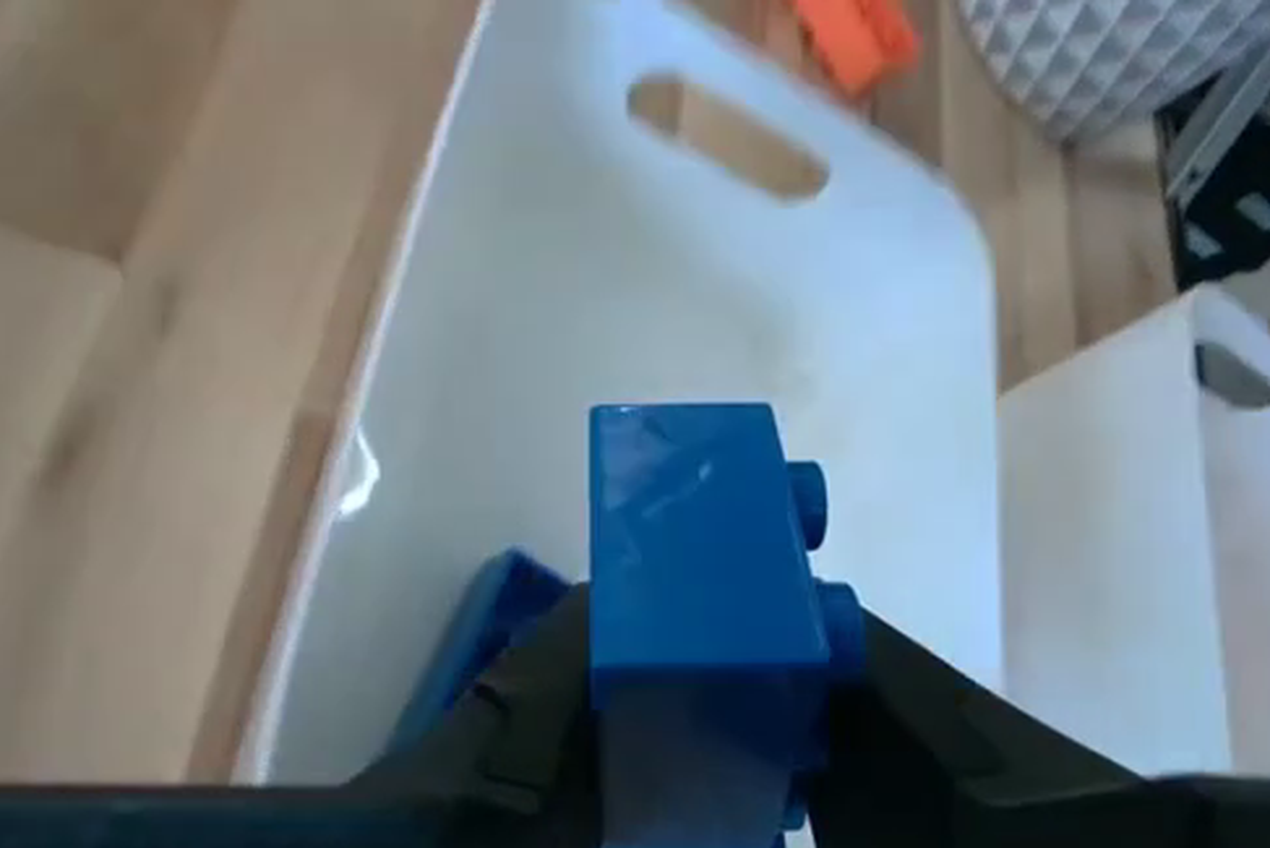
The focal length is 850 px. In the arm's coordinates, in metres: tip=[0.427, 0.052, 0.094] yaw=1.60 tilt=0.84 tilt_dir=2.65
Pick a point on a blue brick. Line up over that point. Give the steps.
Blue brick: pixel (684, 614)
Spot straight below the gripper: (447, 699)
Offset right in the picture ≈ -0.019 m, after correcting for the viewing angle (in raw pixels, the point is right of the landing spot)
Offset up in the picture ≈ -0.005 m, after correcting for the viewing angle (in raw pixels, the point is above the landing spot)
Picture right, in the arm's axes = (cos(yaw), sin(yaw)) = (cos(1.60), sin(1.60)) = (-0.029, 1.000)
Picture up, in the arm's axes = (-sin(yaw), cos(yaw)) = (-1.000, -0.029)
Move = offset right · picture right + offset up · picture up = -0.019 · (-0.029, 1.000) + (-0.005) · (-1.000, -0.029) = (0.006, -0.019) m
Target = tip + move = (0.427, 0.052) + (0.006, -0.019) = (0.433, 0.033) m
Distance to move = √(0.006² + (-0.019)²) = 0.01992 m
Lined up before the move (within 0.02 m)? 0.01992 < 0.02, so yes
